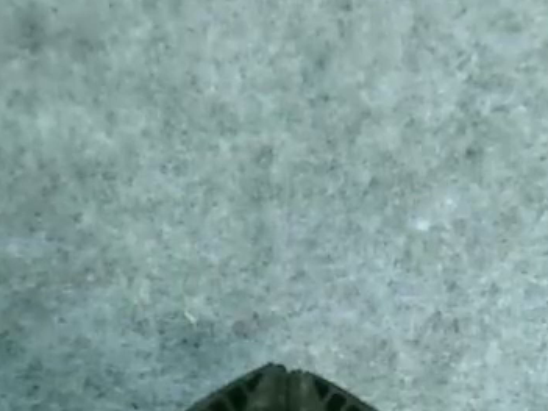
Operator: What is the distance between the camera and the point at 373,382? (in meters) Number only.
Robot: 0.135
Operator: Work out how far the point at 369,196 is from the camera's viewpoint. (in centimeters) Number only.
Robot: 14.1
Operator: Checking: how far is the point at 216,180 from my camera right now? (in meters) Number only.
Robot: 0.141
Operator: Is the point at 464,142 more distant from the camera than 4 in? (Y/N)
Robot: Y.
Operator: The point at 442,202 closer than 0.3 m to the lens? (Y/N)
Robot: Y.
